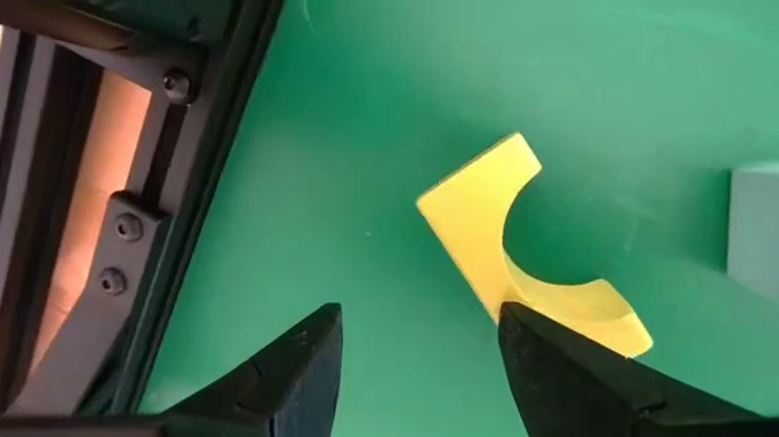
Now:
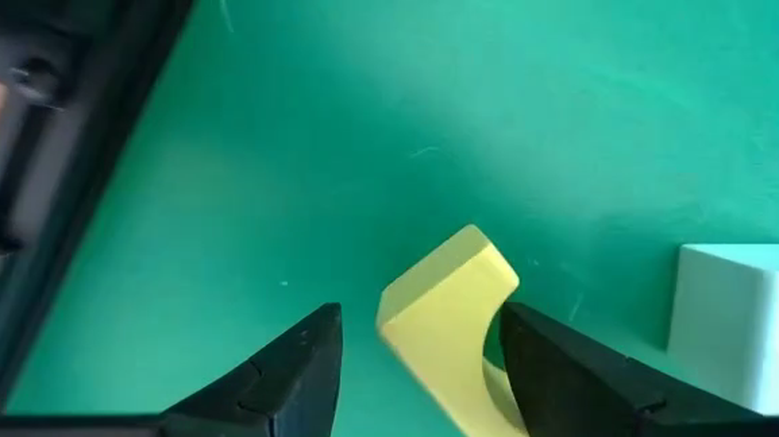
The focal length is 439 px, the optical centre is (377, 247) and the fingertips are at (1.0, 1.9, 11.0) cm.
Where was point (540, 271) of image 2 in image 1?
[595, 207]
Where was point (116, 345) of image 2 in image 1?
[238, 292]
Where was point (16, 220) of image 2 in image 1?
[164, 194]
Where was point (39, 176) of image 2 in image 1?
[178, 158]
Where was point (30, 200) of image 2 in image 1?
[173, 178]
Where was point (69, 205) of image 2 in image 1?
[199, 181]
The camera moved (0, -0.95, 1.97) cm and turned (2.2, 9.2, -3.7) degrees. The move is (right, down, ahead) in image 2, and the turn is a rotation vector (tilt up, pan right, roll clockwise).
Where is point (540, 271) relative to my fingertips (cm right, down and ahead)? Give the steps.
In image 1: (595, 207)
Lens distortion: small
Without the rotation = (595, 207) rotated by (-2.2, -9.2, 3.7) degrees = (514, 237)
Shift in y = 237 − 271 = -34 px
Pixels from centre = 237 − 247 = -10 px
Depth = (focal length × move down − pixels from centre × move ahead) ÷ shift = (439 × (-0.95) − (-10) × 1.97) ÷ (-34) = (-417.05 − (-19.7)) ÷ (-34) = -397.35 ÷ (-34) = 11.7 cm
Right of the camera = (x − centre x) × depth ÷ focal length = (540 − 377) × 11.7 ÷ 439 = 4.3 cm
Down from the camera = (y − centre y) × depth ÷ focal length = (271 − 247) × 11.7 ÷ 439 = 0.6 cm
From the fingertips = (right, down, depth) − fingertips = (4.3, 0.6, 11.7) − (1.0, 1.9, 11.0) = (3.3, -1.3, 0.7) cm
Between the fingers? maybe
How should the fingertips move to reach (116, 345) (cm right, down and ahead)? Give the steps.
In image 1: (238, 292)
Lens distortion: small
Without the rotation = (238, 292) rotated by (-2.2, -9.2, 3.7) degrees = (151, 301)
Shift in y = 301 − 345 = -44 px
Pixels from centre = 301 − 247 = 54 px
Depth = (focal length × move down − pixels from centre × move ahead) ÷ shift = (439 × (-0.95) − 54 × 1.97) ÷ (-44) = (-417.05 − 106.38) ÷ (-44) = -523.43 ÷ (-44) = 11.9 cm
Right of the camera = (x − centre x) × depth ÷ focal length = (116 − 377) × 11.9 ÷ 439 = -7.1 cm
Down from the camera = (y − centre y) × depth ÷ focal length = (345 − 247) × 11.9 ÷ 439 = 2.7 cm
From the fingertips = (right, down, depth) − fingertips = (-7.1, 2.7, 11.9) − (1.0, 1.9, 11.0) = (-8.1, 0.8, 0.9) cm
Between the fingers? no
